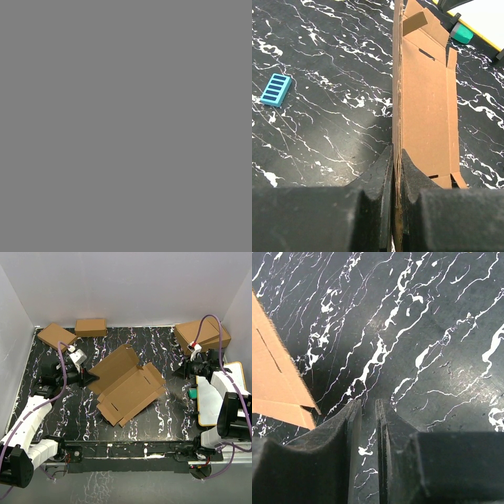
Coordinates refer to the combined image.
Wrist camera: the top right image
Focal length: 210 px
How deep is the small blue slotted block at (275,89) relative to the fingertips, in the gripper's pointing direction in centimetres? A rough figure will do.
19

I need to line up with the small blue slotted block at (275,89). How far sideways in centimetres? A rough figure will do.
21 to the left

